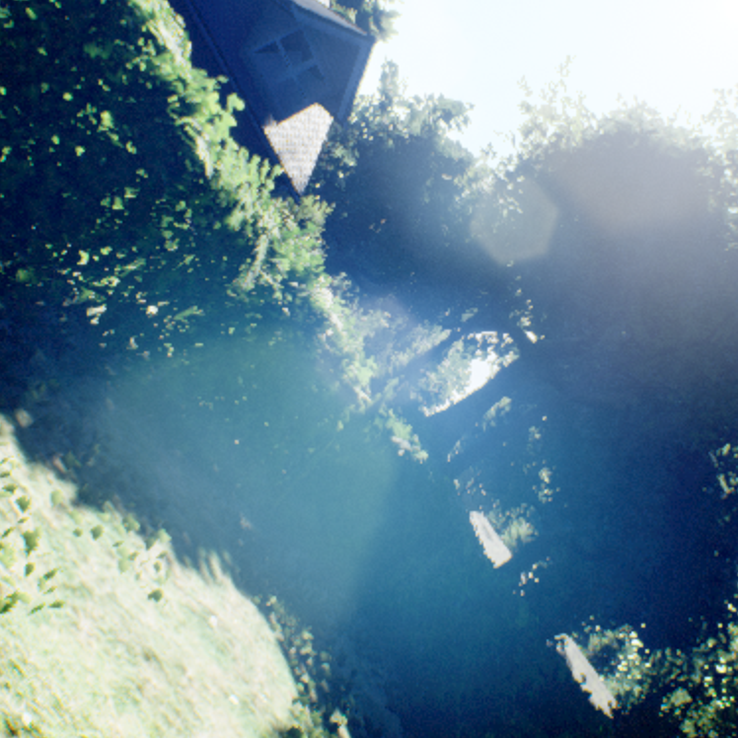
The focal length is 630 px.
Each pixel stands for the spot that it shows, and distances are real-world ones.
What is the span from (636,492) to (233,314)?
139 ft

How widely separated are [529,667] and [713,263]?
3145 cm

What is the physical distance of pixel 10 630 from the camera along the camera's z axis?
3.54 m

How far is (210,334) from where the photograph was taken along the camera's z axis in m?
7.21

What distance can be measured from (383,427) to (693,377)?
3250cm

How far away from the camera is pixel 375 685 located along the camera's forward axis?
9613mm

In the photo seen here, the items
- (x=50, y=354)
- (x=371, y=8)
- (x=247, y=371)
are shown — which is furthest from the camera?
(x=371, y=8)

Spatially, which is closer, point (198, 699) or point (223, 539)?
point (198, 699)

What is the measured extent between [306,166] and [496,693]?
44.1 ft

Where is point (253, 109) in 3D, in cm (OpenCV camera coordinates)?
(-278, -637, 1517)

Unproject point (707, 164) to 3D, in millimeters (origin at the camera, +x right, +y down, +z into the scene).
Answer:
(18858, -11317, 31820)

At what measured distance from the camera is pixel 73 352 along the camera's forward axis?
21.1 ft

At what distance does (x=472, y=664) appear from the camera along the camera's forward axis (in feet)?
36.2

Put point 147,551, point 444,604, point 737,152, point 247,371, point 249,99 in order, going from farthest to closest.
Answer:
point 737,152
point 249,99
point 444,604
point 247,371
point 147,551

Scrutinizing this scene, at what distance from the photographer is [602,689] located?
55.7 m

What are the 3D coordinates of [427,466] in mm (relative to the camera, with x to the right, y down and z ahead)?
(988, 1503, 10388)

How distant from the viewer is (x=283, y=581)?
8.20 metres

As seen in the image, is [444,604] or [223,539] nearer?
[223,539]

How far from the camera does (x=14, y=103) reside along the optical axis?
4845 mm

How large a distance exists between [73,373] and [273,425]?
2.63 metres

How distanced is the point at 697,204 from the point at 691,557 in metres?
25.8

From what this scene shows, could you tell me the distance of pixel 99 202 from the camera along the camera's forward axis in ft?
18.3

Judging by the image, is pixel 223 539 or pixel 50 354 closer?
pixel 50 354
